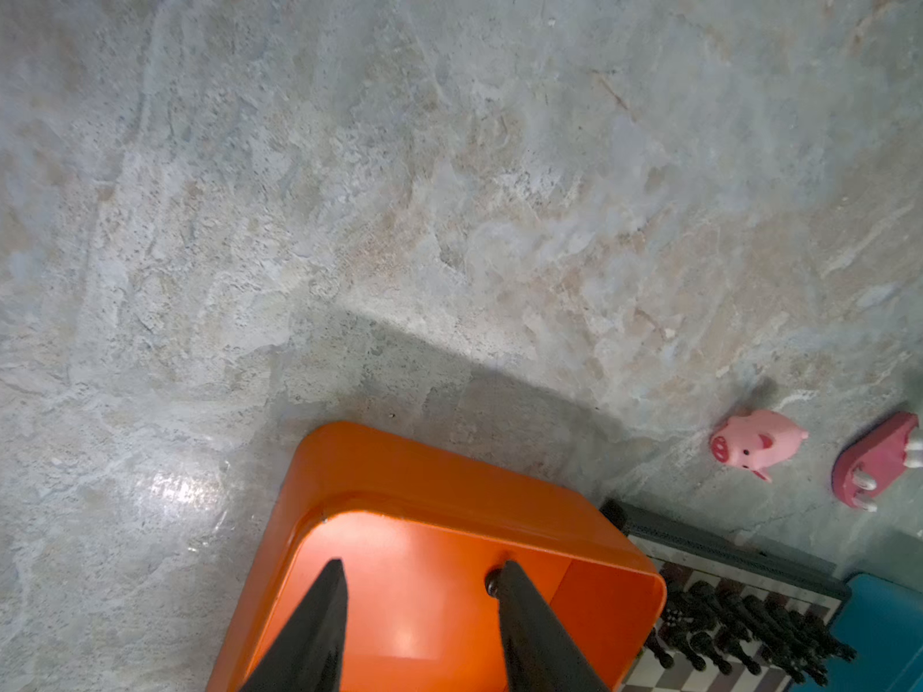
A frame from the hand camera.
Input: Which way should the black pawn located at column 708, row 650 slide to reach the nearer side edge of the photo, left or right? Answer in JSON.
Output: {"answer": "right"}
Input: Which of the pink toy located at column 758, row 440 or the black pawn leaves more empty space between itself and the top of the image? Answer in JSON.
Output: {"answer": "the black pawn"}
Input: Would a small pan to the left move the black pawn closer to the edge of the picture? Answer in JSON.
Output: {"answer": "yes"}
